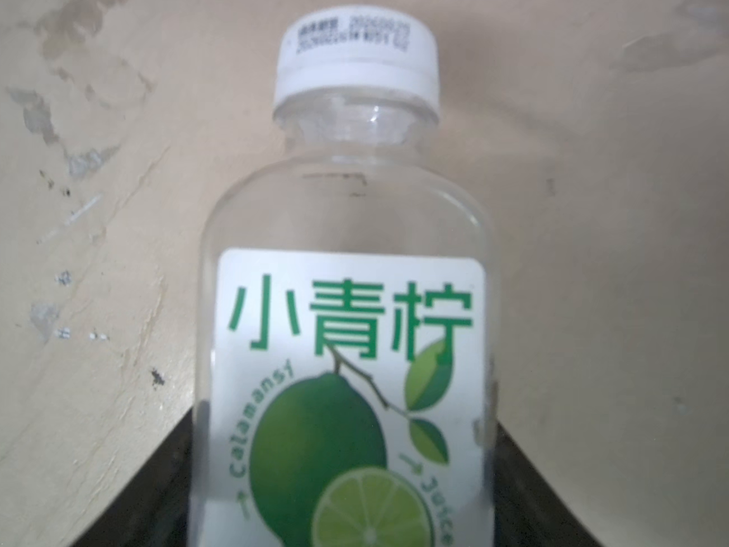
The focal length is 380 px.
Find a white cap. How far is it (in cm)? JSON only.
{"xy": [346, 46], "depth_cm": 7.7}
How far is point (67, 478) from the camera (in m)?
0.163
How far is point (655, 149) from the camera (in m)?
0.139
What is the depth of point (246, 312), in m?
0.070
